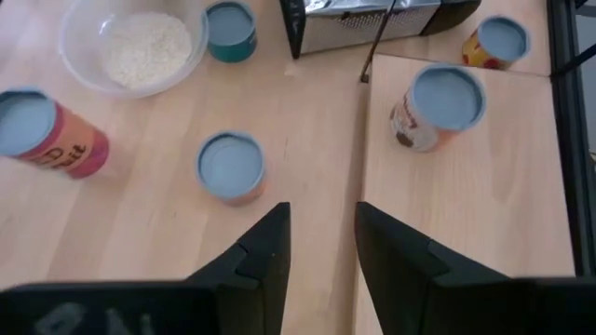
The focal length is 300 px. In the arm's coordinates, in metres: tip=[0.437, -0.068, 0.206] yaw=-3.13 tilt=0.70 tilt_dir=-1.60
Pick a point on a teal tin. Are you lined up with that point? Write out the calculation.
Teal tin: pixel (230, 17)
Where the gripper would land, going straight down: (300, 252)
Offset right in the picture ~ -0.085 m
Offset up in the picture ~ 0.265 m
Picture right, in the arm's axes = (cos(yaw), sin(yaw)) = (cos(-3.13), sin(-3.13)) = (-1.000, -0.012)
Picture up, in the arm's axes = (-sin(yaw), cos(yaw)) = (0.012, -1.000)
Move = offset right * picture right + offset up * picture up = -0.085 * (-1.000, -0.012) + 0.265 * (0.012, -1.000) = (0.088, -0.264) m
Goal = tip + move = (0.437, -0.068) + (0.088, -0.264) = (0.525, -0.332) m
Distance to move = sqrt(0.088**2 + (-0.264)**2) = 0.278 m
Lined up (within 0.02 m)? 0.278 >= 0.02, so no
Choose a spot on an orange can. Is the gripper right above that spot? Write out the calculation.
Orange can: pixel (497, 45)
Where the gripper would land, going straight down: (300, 252)
Offset right in the picture ~ 0.236 m
Offset up in the picture ~ 0.238 m
Picture right, in the arm's axes = (cos(yaw), sin(yaw)) = (cos(-3.13), sin(-3.13)) = (-1.000, -0.012)
Picture up, in the arm's axes = (-sin(yaw), cos(yaw)) = (0.012, -1.000)
Move = offset right * picture right + offset up * picture up = 0.236 * (-1.000, -0.012) + 0.238 * (0.012, -1.000) = (-0.233, -0.241) m
Goal = tip + move = (0.437, -0.068) + (-0.233, -0.241) = (0.204, -0.309) m
Distance to move = sqrt((-0.233)**2 + (-0.241)**2) = 0.335 m
Lined up (within 0.02 m)? 0.335 >= 0.02, so no
